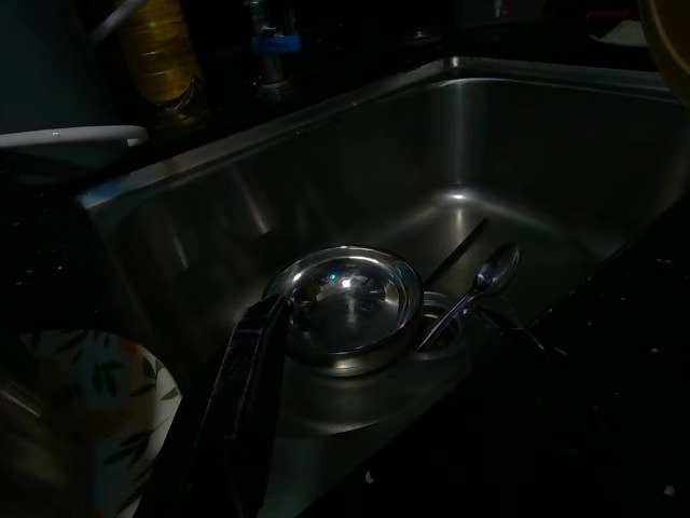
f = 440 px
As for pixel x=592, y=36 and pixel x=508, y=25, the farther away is pixel x=508, y=25.
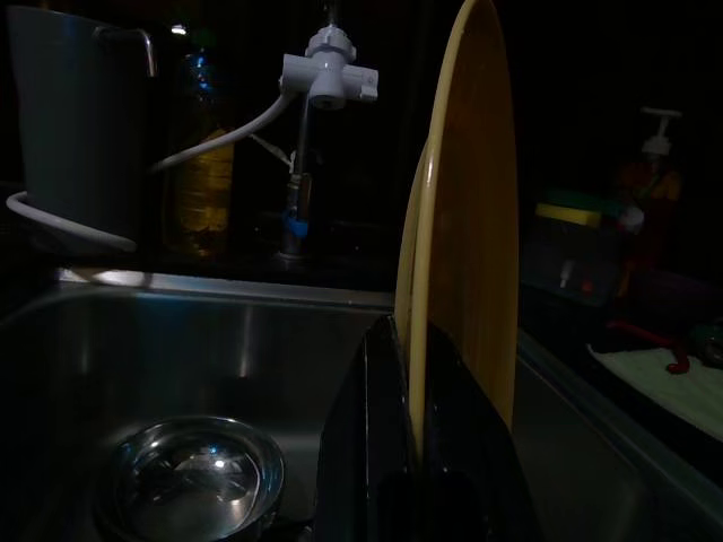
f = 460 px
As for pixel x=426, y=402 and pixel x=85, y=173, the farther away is pixel x=85, y=173.
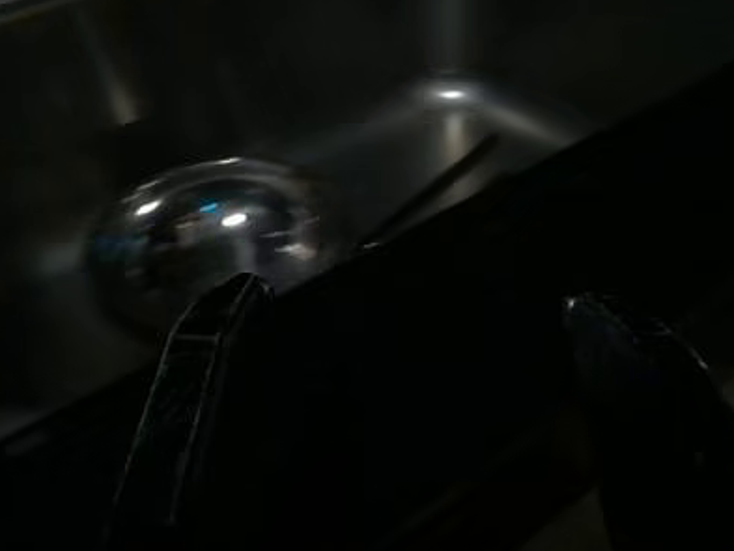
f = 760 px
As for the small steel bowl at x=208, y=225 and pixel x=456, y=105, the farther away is pixel x=456, y=105.
